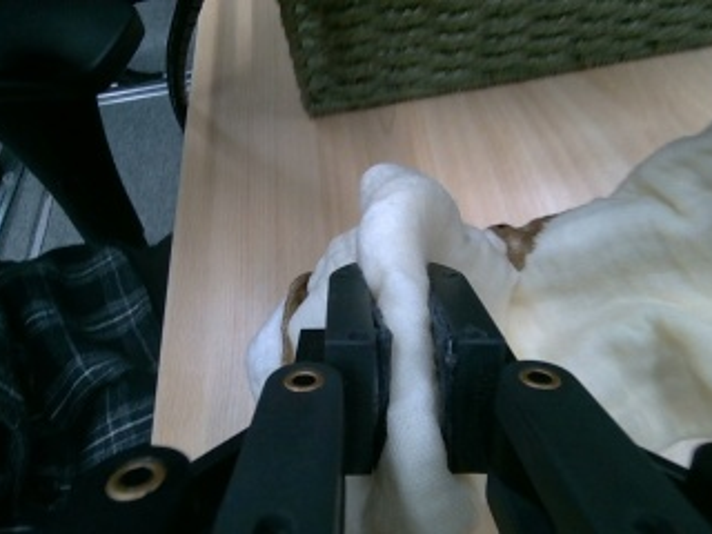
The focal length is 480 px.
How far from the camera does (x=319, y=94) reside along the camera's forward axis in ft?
0.92

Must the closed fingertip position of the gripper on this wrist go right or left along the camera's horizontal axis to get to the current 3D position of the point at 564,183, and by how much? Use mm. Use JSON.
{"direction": "right", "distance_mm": 99}

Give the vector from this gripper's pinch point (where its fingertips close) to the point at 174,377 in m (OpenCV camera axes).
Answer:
(-0.090, 0.041, 0.105)

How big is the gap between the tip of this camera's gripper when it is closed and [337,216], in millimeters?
146

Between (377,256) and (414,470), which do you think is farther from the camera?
(377,256)

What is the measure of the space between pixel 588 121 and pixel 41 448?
337 millimetres

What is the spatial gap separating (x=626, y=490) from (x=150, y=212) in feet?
4.06

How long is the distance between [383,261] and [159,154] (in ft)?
4.25

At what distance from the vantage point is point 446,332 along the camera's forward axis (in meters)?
0.08

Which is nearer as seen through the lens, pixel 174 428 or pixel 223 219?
pixel 174 428

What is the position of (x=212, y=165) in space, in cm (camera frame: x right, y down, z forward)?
(-8.4, -5.9, 28.2)

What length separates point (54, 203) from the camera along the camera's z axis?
3.985 ft

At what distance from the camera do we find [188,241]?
25.5cm

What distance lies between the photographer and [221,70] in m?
0.33

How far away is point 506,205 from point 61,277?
28.5 cm

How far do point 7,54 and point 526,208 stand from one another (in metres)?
0.35

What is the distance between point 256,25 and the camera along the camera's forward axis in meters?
0.35

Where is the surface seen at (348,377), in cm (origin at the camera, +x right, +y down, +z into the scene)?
(-0.1, 1.8, 7.7)

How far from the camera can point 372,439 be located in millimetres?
79

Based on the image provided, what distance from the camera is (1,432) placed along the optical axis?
212 millimetres

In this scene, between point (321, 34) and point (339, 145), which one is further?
point (339, 145)

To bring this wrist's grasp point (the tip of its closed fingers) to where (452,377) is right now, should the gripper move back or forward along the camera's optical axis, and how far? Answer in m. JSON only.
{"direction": "back", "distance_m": 0.037}

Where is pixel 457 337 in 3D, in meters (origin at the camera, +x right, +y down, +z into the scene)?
(0.016, 0.011, 0.076)

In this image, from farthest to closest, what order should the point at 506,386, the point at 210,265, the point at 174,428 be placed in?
the point at 210,265 → the point at 174,428 → the point at 506,386

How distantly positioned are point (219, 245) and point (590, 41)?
235 millimetres

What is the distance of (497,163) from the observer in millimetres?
260

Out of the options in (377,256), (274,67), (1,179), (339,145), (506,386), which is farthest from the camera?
(1,179)
